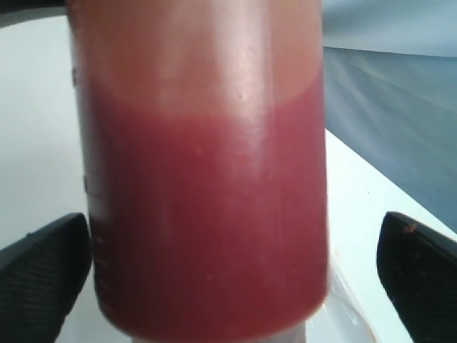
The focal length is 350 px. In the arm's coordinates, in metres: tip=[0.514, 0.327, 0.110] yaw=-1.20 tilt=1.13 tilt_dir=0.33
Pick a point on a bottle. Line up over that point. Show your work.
Bottle: at (198, 92)
Going straight down, the gripper lands at: (232, 256)
Error right in the image ≈ -0.016 m
Error up in the image ≈ 0.000 m
Image right, in the arm's axes = (cos(yaw), sin(yaw)) = (cos(-1.20), sin(-1.20)) = (0.362, -0.932)
Image up, in the arm's axes = (-sin(yaw), cos(yaw)) = (0.932, 0.362)
Move = error right · image right + error up · image up = -0.016 · (0.362, -0.932) + 0.000 · (0.932, 0.362) = (-0.006, 0.015) m
New position = tip + move = (0.514, 0.327) + (-0.006, 0.015) = (0.508, 0.342) m
Length of the move = √((-0.006)² + 0.015²) = 0.016 m
Lined up to begin with (within 0.02 m)? 0.016 < 0.02, so yes
